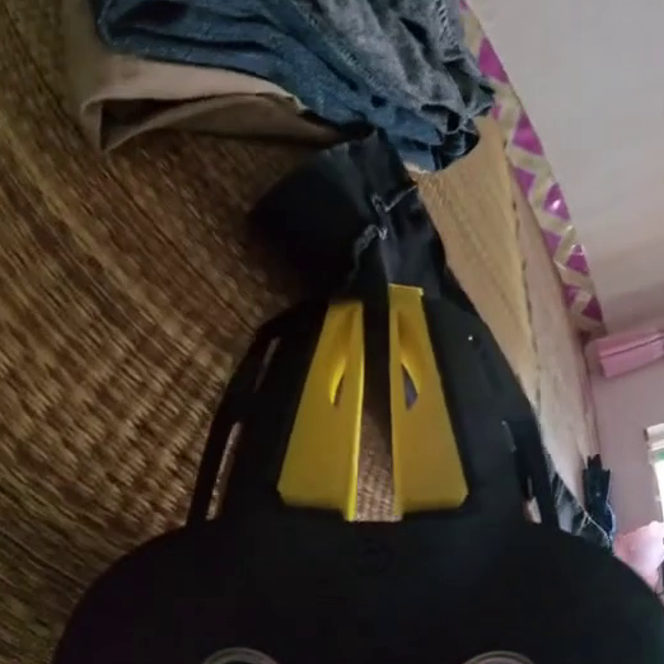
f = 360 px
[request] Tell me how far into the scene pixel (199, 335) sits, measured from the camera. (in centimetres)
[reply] Depth: 15.8 cm.
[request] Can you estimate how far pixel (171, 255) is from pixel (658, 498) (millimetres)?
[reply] Approximately 2588 mm.
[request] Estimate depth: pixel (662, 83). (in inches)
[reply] Roughly 41.5 in.
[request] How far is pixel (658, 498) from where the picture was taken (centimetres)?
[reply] Roughly 145.4 cm from the viewpoint.
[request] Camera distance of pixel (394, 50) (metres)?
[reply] It's about 0.190 m away.
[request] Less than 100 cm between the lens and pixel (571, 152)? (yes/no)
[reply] no
